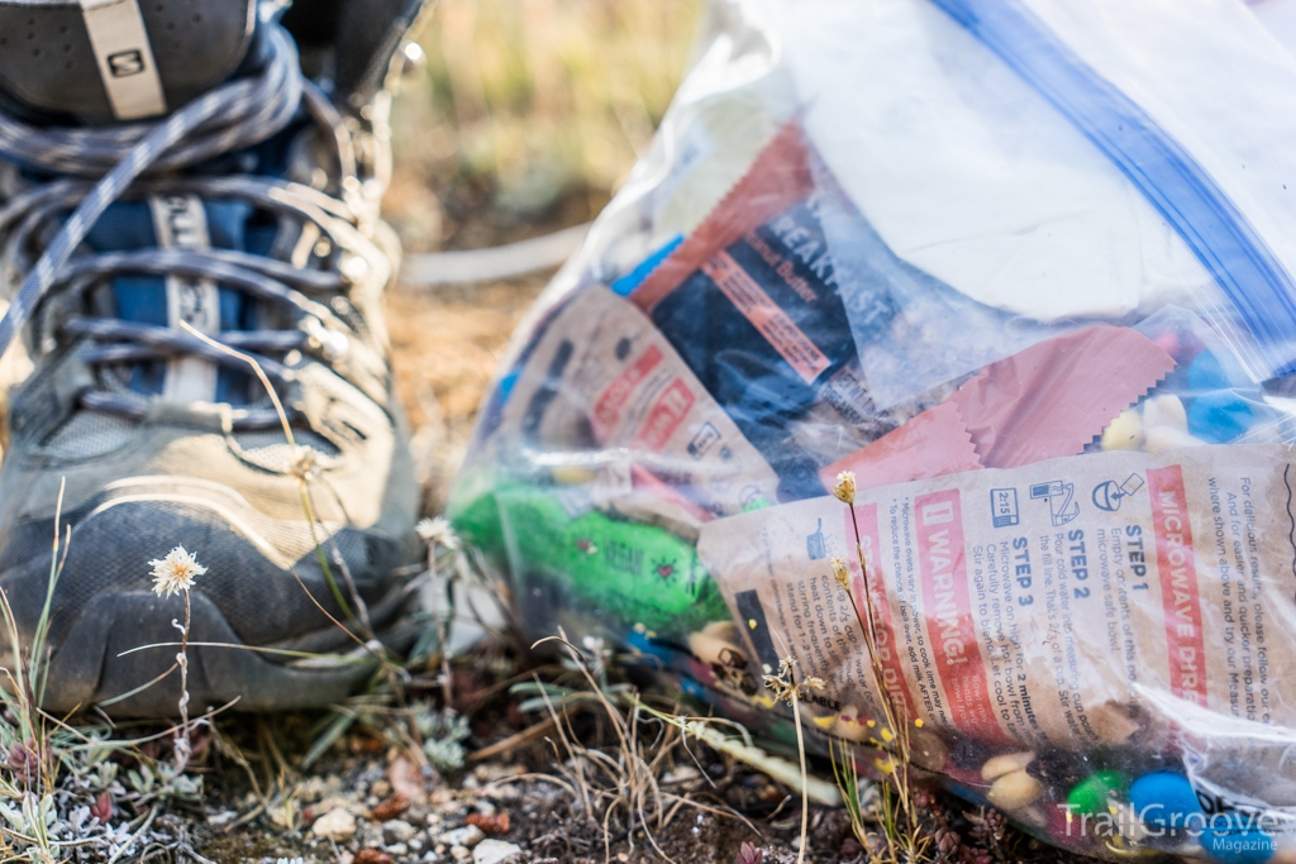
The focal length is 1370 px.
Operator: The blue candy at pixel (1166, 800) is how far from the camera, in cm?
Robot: approx. 25.9 centimeters
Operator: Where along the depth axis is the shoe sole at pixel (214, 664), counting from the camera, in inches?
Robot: approx. 11.9 inches
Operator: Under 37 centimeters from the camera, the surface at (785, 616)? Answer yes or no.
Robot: yes
